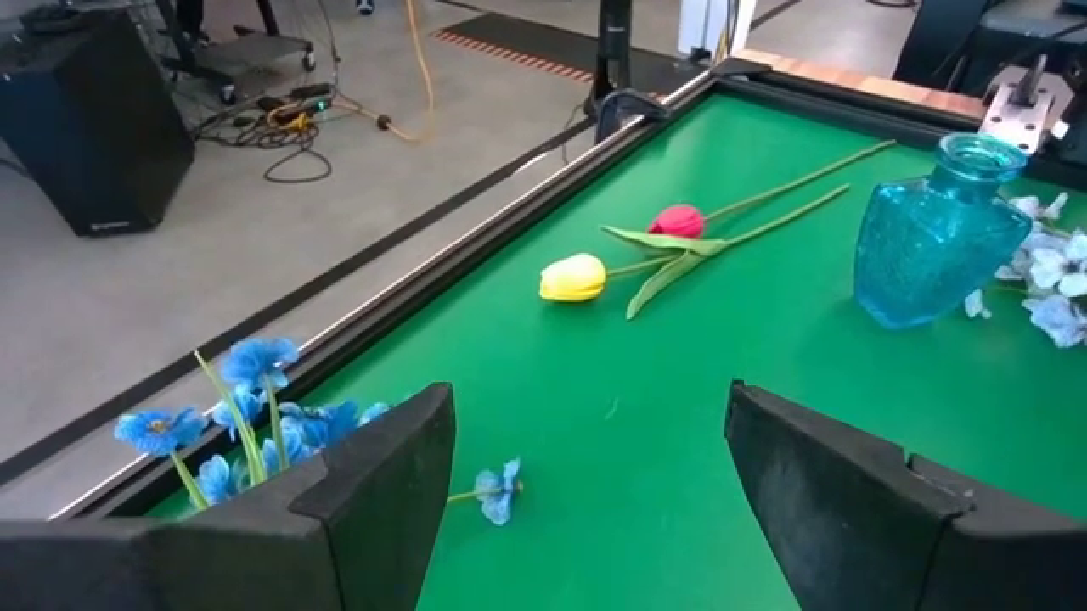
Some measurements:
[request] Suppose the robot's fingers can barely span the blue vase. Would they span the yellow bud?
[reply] Yes
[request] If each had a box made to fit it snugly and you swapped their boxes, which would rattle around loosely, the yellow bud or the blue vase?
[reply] The yellow bud
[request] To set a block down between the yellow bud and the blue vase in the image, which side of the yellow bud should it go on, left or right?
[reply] Right
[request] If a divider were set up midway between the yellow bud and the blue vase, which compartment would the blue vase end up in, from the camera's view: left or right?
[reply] Right
